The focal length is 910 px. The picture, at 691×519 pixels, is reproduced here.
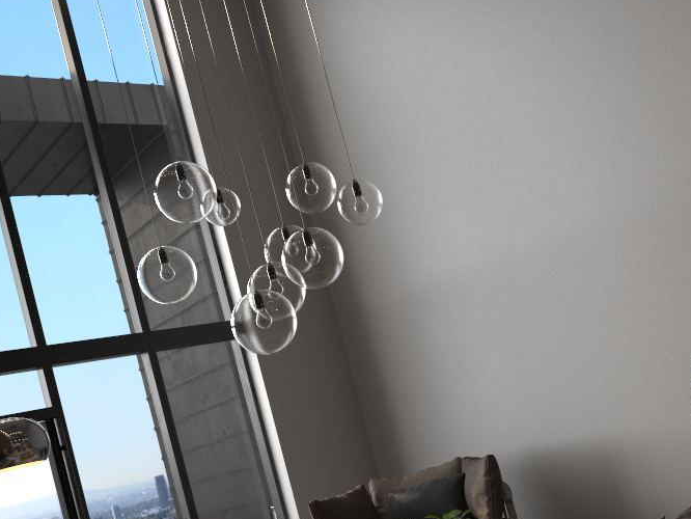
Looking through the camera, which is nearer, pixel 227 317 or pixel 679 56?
pixel 679 56

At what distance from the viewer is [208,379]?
7.79 meters

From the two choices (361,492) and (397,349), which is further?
(397,349)

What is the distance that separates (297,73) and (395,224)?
1856 mm

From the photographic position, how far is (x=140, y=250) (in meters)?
7.82

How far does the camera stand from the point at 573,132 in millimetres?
6325

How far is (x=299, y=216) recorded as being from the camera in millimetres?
8606

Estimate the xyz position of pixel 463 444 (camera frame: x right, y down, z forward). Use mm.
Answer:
(968, 1521, 7329)

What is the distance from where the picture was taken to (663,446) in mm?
5880

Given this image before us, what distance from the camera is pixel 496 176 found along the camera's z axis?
6.88 meters

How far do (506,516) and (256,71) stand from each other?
4771mm

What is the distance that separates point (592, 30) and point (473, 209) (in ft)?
5.20

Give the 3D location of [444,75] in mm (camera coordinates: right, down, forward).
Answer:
(772, -1405, 7230)

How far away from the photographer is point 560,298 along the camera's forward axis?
6.48 m

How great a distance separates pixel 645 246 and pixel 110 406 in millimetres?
4224

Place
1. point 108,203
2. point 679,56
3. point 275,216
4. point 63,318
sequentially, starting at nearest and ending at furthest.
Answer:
point 679,56 → point 63,318 → point 108,203 → point 275,216

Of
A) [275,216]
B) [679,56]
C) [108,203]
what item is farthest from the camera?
[275,216]

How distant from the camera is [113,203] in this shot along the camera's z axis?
7698 mm

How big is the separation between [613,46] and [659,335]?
1.91m

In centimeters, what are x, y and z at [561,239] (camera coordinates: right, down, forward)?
(154, -14, 645)

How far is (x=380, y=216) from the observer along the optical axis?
7.92 metres

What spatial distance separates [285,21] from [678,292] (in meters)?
4.64

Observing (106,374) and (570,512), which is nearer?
(570,512)
